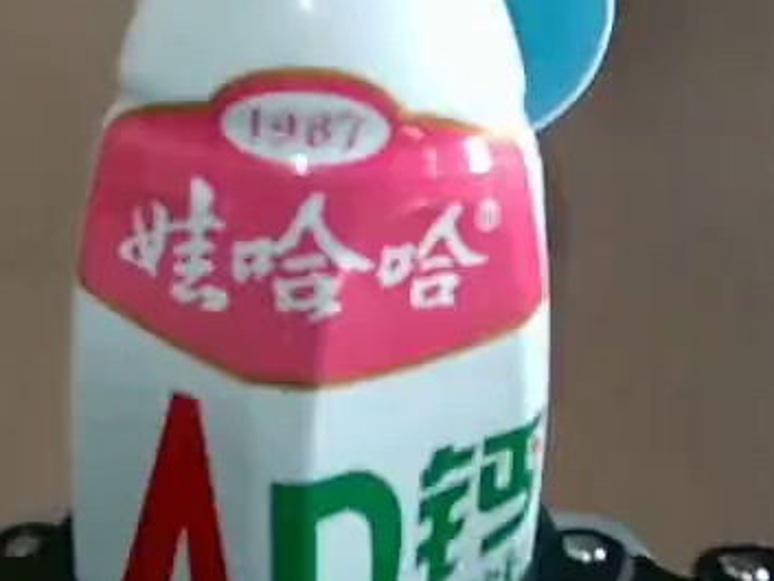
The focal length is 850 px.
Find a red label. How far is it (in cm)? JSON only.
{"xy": [310, 235], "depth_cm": 7.5}
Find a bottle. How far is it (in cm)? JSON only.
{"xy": [310, 297], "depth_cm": 7.5}
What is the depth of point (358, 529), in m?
0.082
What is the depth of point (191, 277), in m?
0.077
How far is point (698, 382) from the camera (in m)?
0.263
